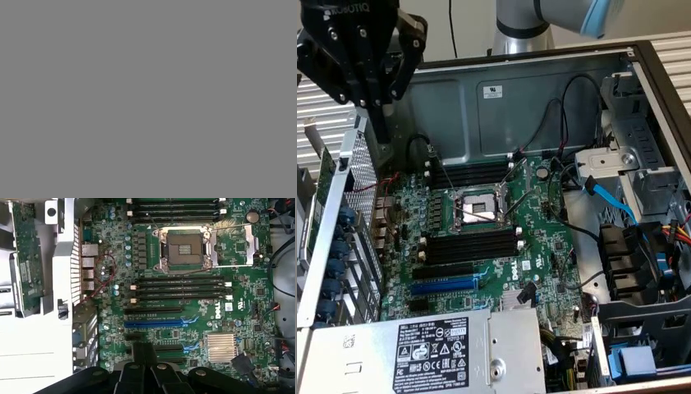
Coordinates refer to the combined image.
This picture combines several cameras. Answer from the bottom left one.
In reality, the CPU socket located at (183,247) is 3.4 in wide.
